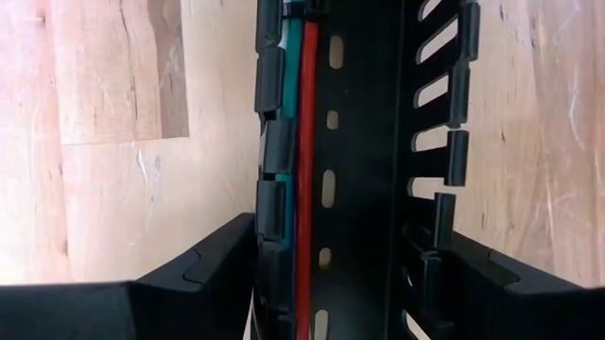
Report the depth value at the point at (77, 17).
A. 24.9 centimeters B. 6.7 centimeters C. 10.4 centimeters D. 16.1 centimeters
C
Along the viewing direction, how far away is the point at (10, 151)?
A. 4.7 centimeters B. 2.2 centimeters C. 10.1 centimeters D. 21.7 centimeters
C
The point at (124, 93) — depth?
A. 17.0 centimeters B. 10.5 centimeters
B
